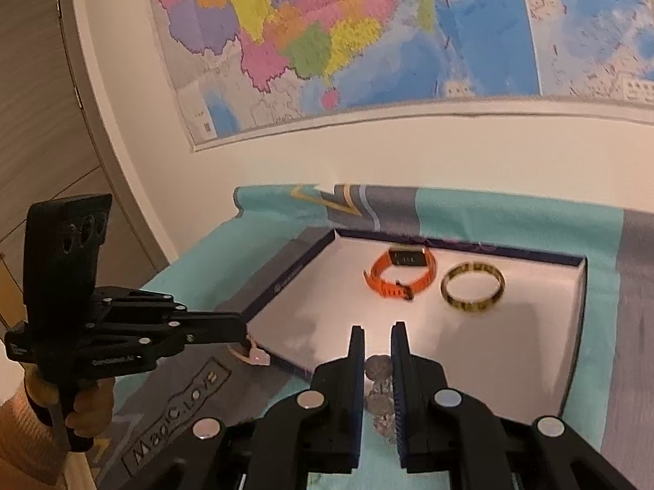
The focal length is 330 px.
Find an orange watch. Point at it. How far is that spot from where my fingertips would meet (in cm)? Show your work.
Where the fingertips would meet: at (377, 345), depth ≈ 12.9 cm
Orange watch: at (401, 256), depth ≈ 35.9 cm
Ahead = object depth − fingertip depth = 35.9 − 12.9 = 23.0 cm
Right of the fingertips ≈ 2.8 cm
Down from the fingertips ≈ -3.3 cm
Total distance = √(ahead² + right² + down²) = √(23.0² + 2.8² + (-3.3)²) = 23.4 cm
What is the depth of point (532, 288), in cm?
28.9
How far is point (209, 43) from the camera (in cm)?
48.6
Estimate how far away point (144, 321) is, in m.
0.20
